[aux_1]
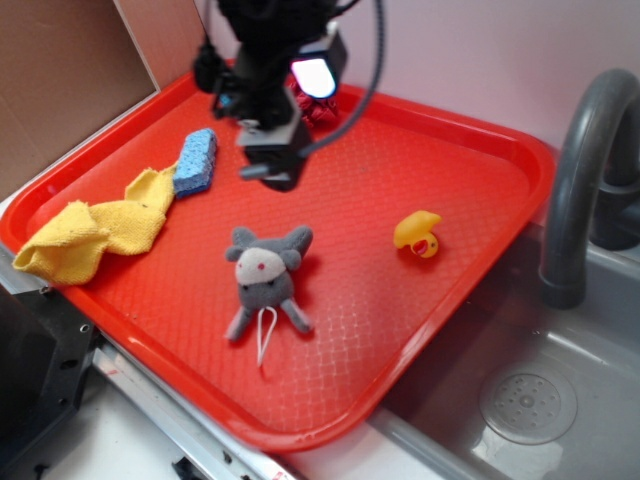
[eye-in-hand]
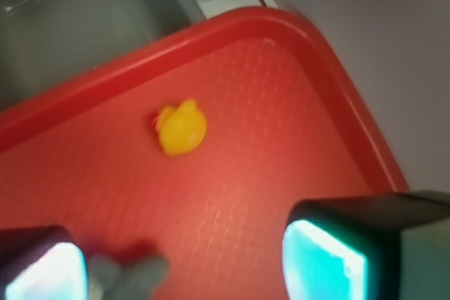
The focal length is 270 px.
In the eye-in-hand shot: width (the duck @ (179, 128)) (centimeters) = 3.0
